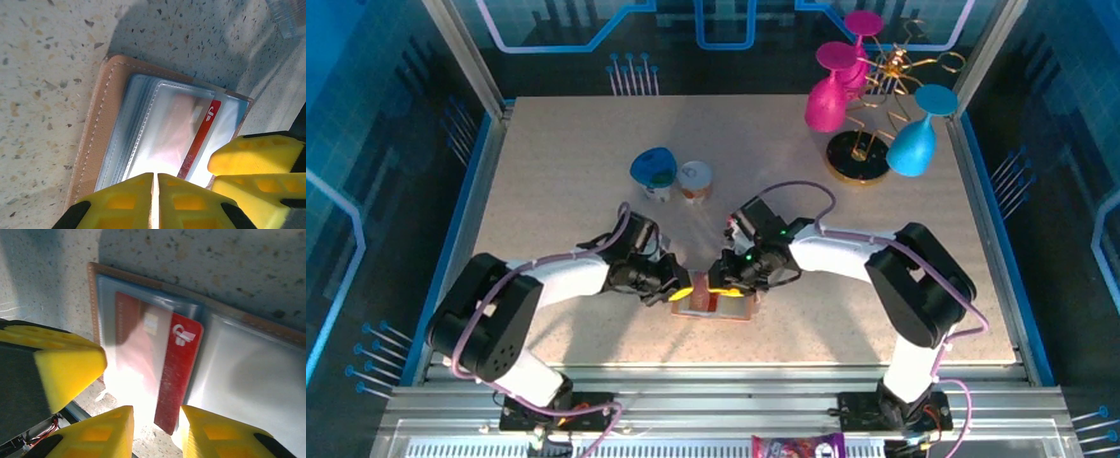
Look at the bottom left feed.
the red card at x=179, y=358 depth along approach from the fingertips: 14 mm
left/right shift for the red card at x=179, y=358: right 12 mm
